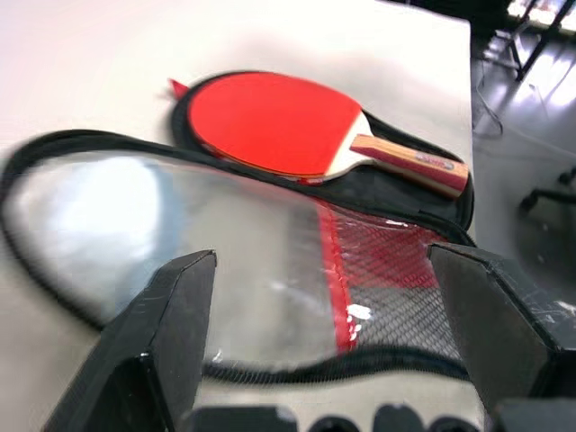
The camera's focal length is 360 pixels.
- camera to the point at (x=337, y=204) distance pls
Roughly is fine. Tell me briefly.
- Approximately 247 mm.
- How far away does the point at (x=204, y=284) sit from the point where this was shot? Roughly is fine. Answer in a sentence.
- It's about 93 mm away.
- Report the depth value at the point at (x=193, y=294). Roughly is fine. Tell me briefly.
- Roughly 83 mm from the viewpoint.
- Which has more distance from the camera: the point at (x=195, y=102) or the point at (x=383, y=229)? Tell me briefly.
- Probably the point at (x=195, y=102).
- Going by depth from the camera, is the point at (x=355, y=250) the nearer one relative to the point at (x=168, y=346)? Reply YES or NO.
- NO
- Not the pixel distance, the real one: how far is the point at (x=204, y=284) from the point at (x=355, y=250)? Roughly is fine. Tell me briefly.
- Around 140 mm, point to point.
